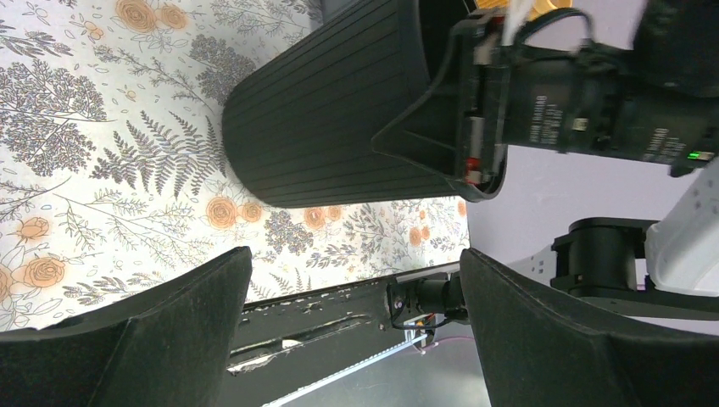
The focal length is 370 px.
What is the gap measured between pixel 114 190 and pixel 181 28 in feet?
0.70

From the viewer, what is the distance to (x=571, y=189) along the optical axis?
2.667 ft

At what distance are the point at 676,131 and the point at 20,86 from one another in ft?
1.60

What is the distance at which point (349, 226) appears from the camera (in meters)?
0.60

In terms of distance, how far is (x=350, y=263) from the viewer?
595mm

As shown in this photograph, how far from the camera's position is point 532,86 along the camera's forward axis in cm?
20.2

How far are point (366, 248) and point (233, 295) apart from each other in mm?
503

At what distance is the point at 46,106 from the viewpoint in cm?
33.2

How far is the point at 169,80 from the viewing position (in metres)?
0.41

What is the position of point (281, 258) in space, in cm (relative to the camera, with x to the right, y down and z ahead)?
(-11.0, 6.9, 50.0)

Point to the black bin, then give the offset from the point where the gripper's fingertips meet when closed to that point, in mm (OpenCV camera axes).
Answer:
(339,110), offset (-16, -101, 158)

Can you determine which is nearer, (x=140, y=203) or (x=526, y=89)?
(x=526, y=89)

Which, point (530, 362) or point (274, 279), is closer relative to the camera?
point (530, 362)

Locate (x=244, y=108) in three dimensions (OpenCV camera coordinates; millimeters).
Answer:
(-129, -110, 401)

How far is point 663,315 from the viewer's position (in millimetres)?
346

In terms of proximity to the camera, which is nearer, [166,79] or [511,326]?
[511,326]

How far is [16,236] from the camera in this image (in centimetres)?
30.7

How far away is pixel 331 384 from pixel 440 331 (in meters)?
0.30
